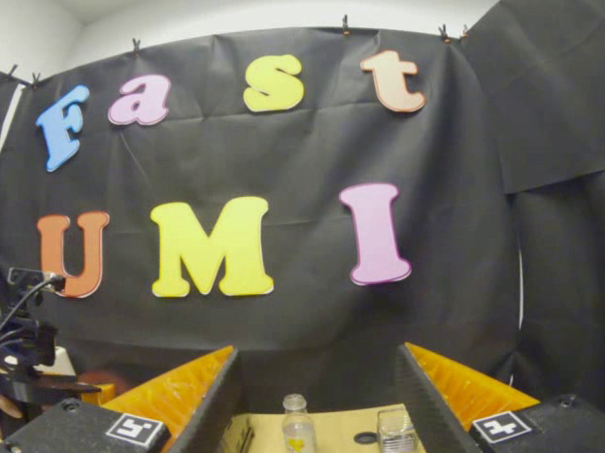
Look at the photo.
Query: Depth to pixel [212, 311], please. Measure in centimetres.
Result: 83.3 cm.
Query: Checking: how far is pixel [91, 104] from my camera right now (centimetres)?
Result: 88.8 cm.
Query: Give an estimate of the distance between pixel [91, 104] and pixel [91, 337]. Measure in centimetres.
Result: 92.8 cm.
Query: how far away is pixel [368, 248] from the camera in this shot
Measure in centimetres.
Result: 87.0 cm.
